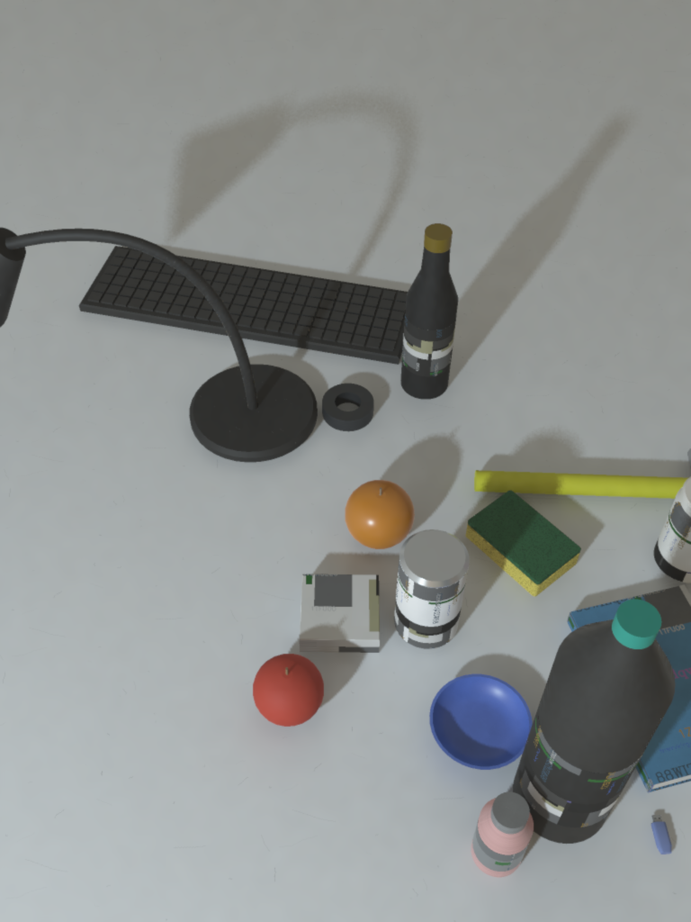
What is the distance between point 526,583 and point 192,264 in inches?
25.83

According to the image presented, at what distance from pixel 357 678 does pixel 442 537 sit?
0.553 ft

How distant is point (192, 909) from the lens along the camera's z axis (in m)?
0.850

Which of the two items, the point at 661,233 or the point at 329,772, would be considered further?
the point at 661,233

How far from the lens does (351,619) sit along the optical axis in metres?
1.005

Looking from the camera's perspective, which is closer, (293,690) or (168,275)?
(293,690)

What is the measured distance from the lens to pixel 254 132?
5.306 ft

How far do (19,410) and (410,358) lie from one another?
48.2 cm

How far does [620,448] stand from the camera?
1187 mm

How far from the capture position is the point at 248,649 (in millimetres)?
1011

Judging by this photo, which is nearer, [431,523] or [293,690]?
[293,690]

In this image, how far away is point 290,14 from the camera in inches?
73.80

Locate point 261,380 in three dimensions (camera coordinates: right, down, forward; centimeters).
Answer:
(-10.4, -9.9, 123.1)

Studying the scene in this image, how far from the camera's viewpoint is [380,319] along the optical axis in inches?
51.42

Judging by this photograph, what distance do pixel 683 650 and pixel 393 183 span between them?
0.857 m

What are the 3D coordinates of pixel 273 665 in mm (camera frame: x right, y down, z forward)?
(-68, 191, 934)

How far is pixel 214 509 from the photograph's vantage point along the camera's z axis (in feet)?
3.692
